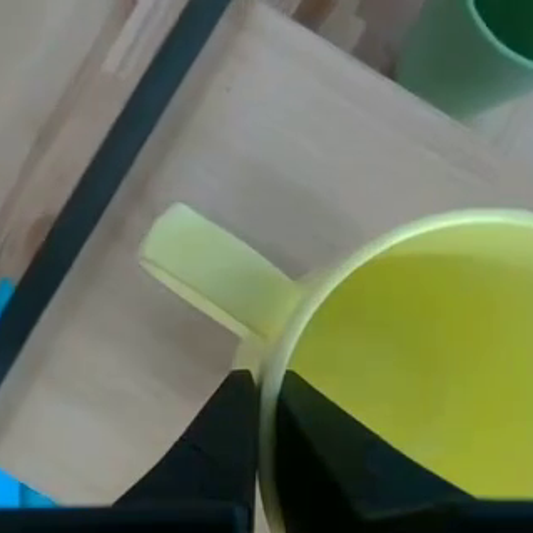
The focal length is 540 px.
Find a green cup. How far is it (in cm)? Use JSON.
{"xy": [490, 49], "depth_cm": 23.0}
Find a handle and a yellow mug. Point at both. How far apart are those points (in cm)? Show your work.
Handle: at (196, 258), depth: about 12.0 cm
Yellow mug: at (490, 335), depth: about 14.0 cm
Gap across the image: about 7.7 cm
Depth gap = 14.0 - 12.0 = 2.0 cm
Distance = sqrt(gap across the image^2 + depth gap^2) = sqrt(7.7^2 + 2.0^2) = 8.0 cm
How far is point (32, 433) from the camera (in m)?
0.196
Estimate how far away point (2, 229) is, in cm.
33.9
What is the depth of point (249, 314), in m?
0.120
